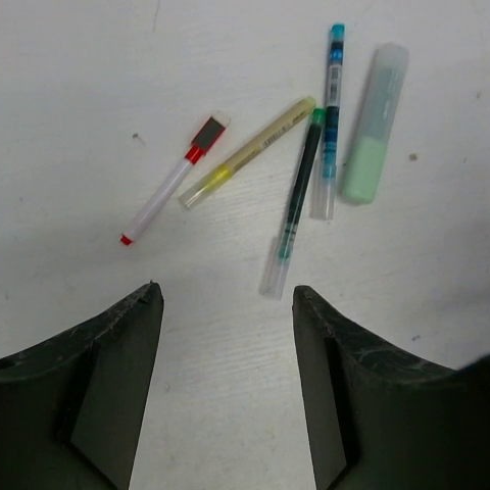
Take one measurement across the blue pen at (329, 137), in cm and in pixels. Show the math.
Actual size ≈ 14.1 cm
Edge pixels: (321, 219), (342, 24)
Size in the image = √((342 − 321)² + (219 − 24)²) = 196 px
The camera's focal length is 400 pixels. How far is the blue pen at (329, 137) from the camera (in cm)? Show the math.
Distance = focal length × actual size ÷ size in the image = 400 × 14.1 ÷ 196 = 28.8 cm
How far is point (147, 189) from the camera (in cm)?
28.1
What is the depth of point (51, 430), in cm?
6.7
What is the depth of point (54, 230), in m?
0.275
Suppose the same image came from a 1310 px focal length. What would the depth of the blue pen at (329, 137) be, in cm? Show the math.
Distance = focal length × actual size ÷ size in the image = 1310 × 14.1 ÷ 196 = 94.2 cm
